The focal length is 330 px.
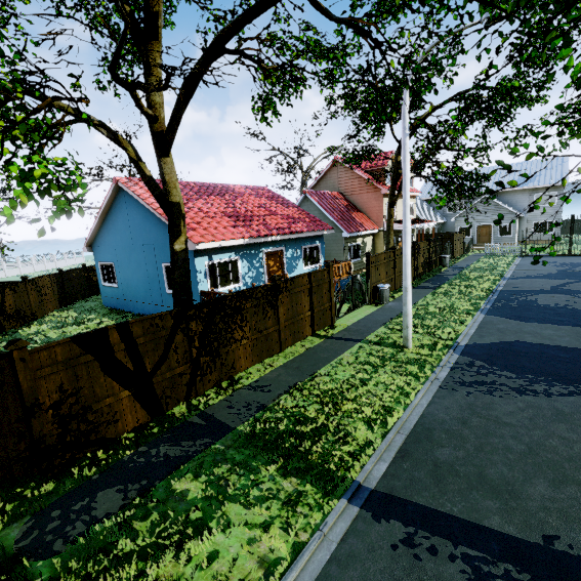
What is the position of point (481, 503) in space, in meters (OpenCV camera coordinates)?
(2.90, 3.24, 4.95)

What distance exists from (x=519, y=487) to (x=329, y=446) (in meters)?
3.15

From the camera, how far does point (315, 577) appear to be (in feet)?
13.6

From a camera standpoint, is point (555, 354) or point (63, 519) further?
point (555, 354)

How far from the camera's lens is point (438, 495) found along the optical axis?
16.9 feet

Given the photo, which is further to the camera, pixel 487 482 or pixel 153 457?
pixel 153 457

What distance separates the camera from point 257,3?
5.91 m

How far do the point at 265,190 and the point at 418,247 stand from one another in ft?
36.5

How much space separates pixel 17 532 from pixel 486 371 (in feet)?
34.4

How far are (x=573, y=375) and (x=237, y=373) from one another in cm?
898

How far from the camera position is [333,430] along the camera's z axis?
691 cm

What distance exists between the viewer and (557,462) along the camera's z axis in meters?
5.60

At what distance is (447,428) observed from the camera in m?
6.75

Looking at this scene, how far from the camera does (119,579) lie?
420cm

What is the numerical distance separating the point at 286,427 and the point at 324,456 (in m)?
1.12

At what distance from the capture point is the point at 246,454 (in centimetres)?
634

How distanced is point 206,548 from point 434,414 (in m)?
5.24

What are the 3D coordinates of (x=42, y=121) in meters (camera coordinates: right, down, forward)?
(-3.98, -2.71, 5.32)

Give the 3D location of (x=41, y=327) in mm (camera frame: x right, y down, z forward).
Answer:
(-12367, 1836, 16436)

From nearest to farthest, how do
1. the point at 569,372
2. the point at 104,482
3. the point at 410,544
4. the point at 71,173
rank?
the point at 410,544 < the point at 71,173 < the point at 104,482 < the point at 569,372

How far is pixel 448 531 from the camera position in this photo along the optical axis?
456 centimetres

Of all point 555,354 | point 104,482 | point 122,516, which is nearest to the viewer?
point 122,516
